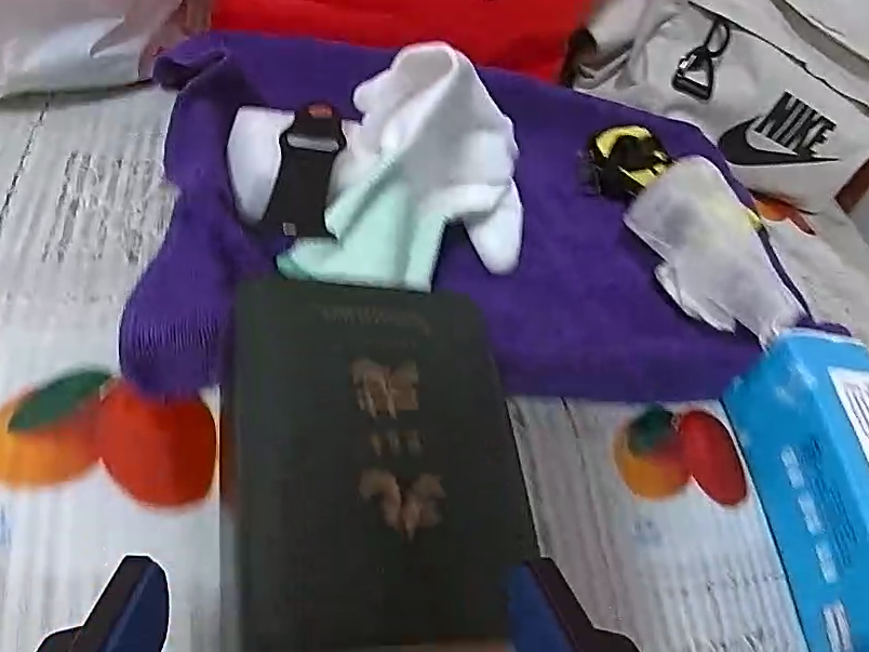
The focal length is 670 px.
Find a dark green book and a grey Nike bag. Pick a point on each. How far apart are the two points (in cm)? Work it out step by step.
Dark green book: at (376, 505), depth: about 15.7 cm
Grey Nike bag: at (687, 36), depth: about 36.5 cm
Difference in the image plane: about 36.4 cm
Depth difference = 36.5 - 15.7 = 20.8 cm
Total distance = sqrt(difference in the image plane^2 + depth difference^2) = sqrt(36.4^2 + 20.8^2) = 41.9 cm
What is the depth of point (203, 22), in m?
0.351
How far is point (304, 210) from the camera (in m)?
0.240
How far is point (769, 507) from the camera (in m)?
0.265
